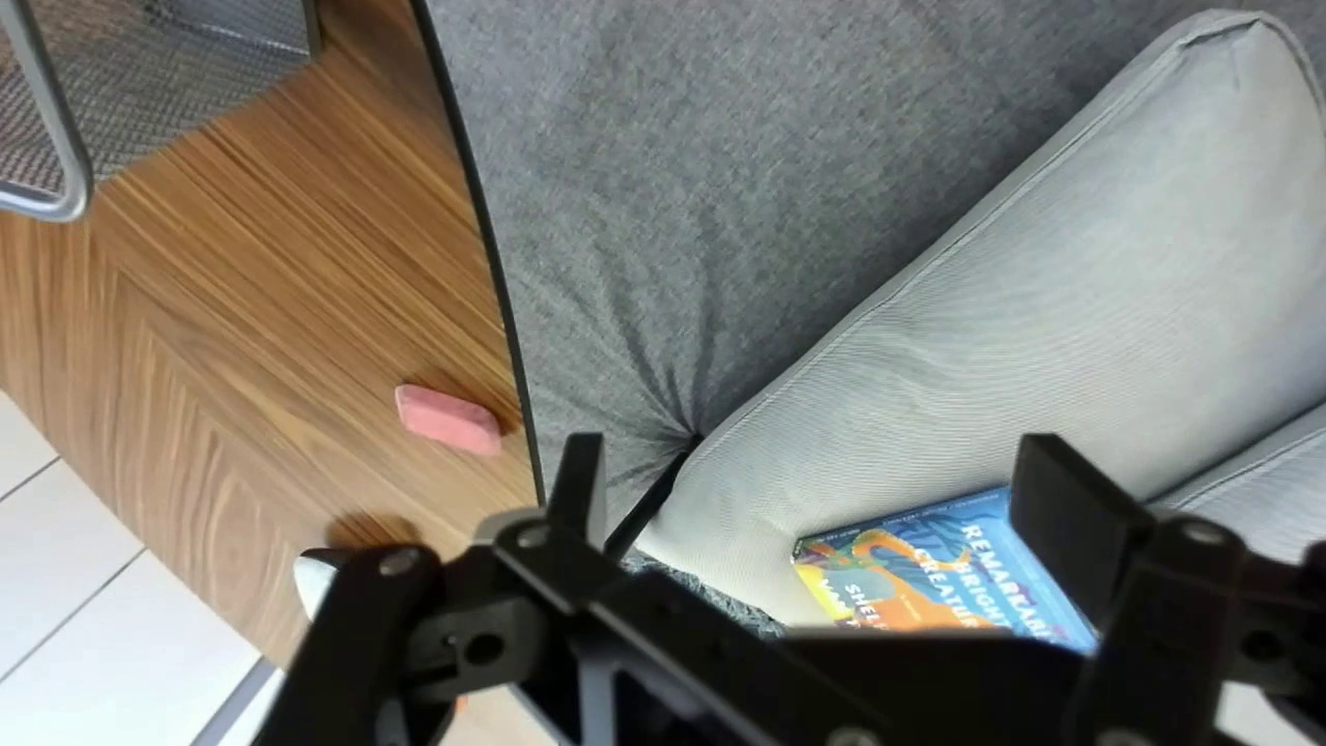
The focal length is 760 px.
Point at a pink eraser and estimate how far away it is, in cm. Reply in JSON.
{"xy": [447, 420], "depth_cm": 34.1}
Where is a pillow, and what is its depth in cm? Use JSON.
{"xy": [933, 414], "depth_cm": 63.4}
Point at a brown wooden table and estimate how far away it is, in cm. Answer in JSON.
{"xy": [260, 300], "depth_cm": 34.9}
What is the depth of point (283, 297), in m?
0.343
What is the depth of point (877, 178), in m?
0.715
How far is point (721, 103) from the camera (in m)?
0.735
